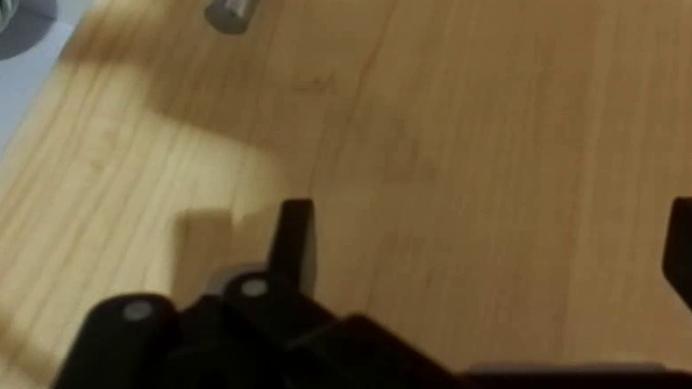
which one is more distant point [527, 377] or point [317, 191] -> Point [317, 191]
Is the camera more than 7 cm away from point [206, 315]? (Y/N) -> Y
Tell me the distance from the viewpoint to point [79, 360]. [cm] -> 9.8 cm
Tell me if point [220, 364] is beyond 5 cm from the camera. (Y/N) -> Y
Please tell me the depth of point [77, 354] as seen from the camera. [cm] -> 9.9 cm
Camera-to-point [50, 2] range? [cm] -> 51.1 cm
